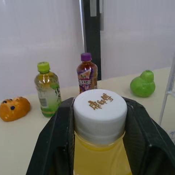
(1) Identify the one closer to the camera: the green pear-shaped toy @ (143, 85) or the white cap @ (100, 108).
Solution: the white cap
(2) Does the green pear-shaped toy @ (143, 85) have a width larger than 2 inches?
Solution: yes
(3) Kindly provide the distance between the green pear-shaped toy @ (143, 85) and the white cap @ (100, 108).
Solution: 15.8 inches
